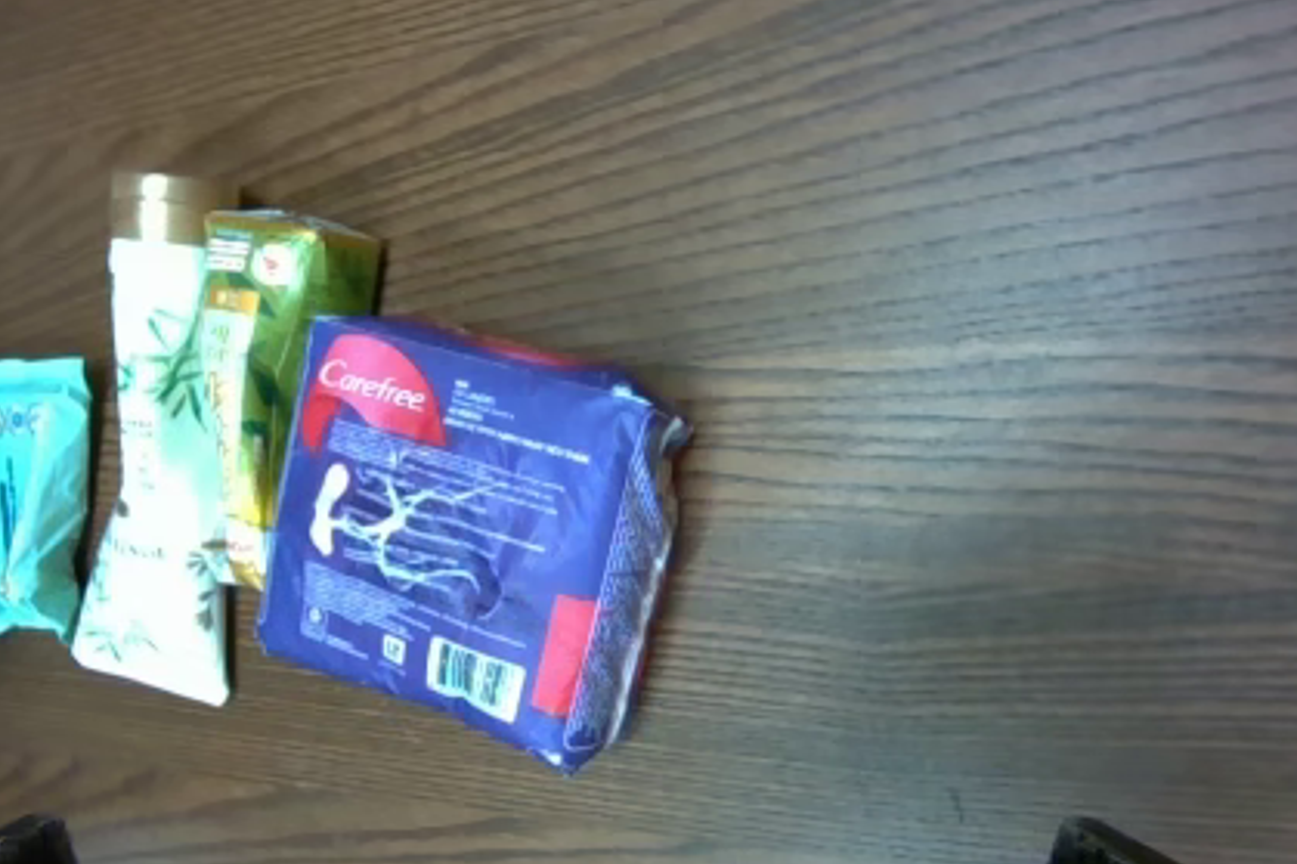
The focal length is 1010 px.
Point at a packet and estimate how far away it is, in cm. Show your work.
Pixel: (17, 397)
Edge pixels: (15, 360), (31, 625)
Apparent span = √((31 - 15)² + (625 - 360)²) = 265 px
True span ≈ 11.9 cm
Distance = focal length × true span / apparent span = 1010 × 11.9 / 265 = 45.4 cm
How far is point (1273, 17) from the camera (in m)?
0.27
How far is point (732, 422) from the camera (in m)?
0.33
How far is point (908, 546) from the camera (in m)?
0.31
